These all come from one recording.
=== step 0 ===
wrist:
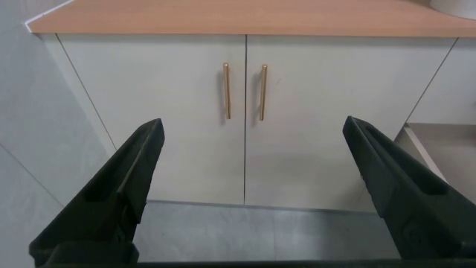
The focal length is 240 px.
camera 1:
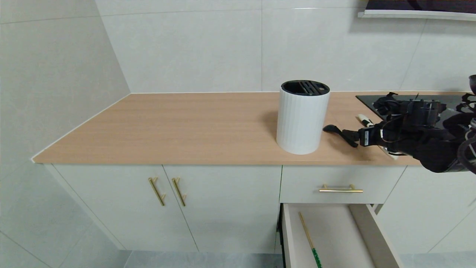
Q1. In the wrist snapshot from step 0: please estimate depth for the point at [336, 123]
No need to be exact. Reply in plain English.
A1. Maybe 62 cm.

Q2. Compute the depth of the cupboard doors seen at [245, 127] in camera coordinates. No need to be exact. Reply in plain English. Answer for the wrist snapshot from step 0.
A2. Somewhere near 65 cm.

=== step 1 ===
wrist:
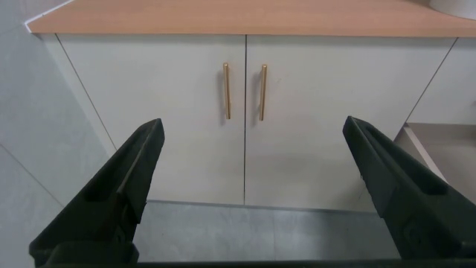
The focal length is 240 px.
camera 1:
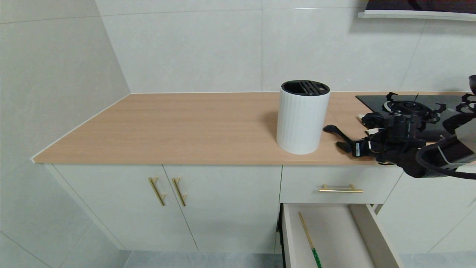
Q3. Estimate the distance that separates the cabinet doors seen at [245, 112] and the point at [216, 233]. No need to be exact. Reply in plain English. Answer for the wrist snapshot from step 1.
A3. Roughly 59 cm.

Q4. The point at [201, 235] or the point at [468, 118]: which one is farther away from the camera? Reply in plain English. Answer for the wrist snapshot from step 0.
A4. That's the point at [201, 235].

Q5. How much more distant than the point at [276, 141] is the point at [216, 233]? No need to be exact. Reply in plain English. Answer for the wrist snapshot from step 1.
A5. 30 cm more distance.

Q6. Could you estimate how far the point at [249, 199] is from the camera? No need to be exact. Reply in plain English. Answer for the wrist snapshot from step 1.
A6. Around 92 cm.

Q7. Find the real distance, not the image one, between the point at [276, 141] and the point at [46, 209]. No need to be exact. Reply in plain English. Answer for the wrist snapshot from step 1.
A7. That's roughly 58 cm.

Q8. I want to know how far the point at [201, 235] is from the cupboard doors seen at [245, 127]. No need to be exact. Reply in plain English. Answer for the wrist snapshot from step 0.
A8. About 55 cm apart.

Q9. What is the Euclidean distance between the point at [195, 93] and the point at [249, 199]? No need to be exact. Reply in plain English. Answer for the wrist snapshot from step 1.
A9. Just about 51 cm.

